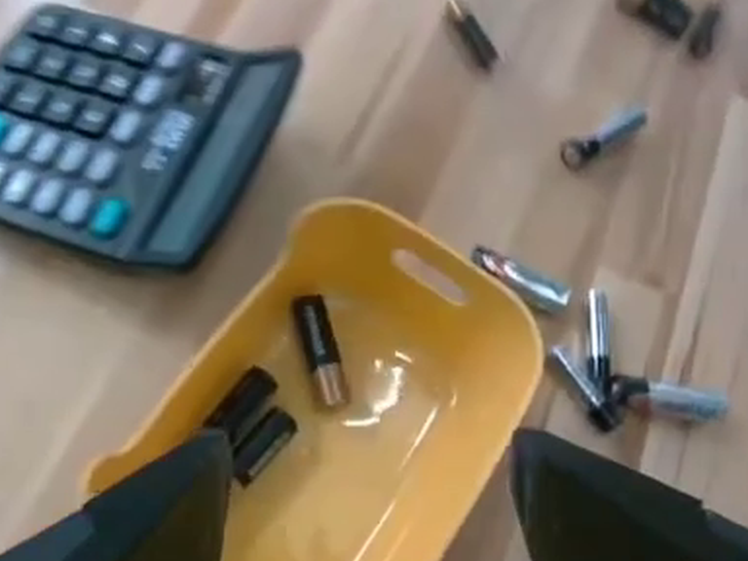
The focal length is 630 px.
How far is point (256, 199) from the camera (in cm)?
29.9
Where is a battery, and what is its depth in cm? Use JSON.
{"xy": [544, 295], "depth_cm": 28.9}
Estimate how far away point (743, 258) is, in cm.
31.9
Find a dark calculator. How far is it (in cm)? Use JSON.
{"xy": [94, 149], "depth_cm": 27.0}
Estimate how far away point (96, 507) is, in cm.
7.4
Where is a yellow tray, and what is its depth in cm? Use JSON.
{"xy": [345, 521], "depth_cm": 25.3}
